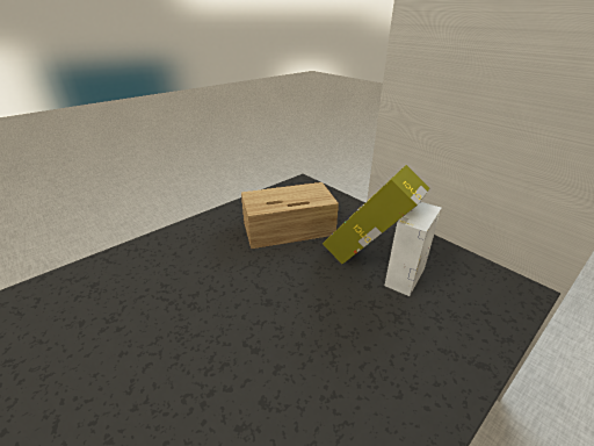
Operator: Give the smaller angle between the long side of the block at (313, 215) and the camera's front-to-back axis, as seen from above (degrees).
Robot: 74
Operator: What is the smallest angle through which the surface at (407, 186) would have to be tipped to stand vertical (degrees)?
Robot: 56
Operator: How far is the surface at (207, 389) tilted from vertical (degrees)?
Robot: 90
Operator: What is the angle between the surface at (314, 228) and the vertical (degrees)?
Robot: 0
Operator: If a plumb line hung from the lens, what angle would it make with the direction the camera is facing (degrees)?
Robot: 57
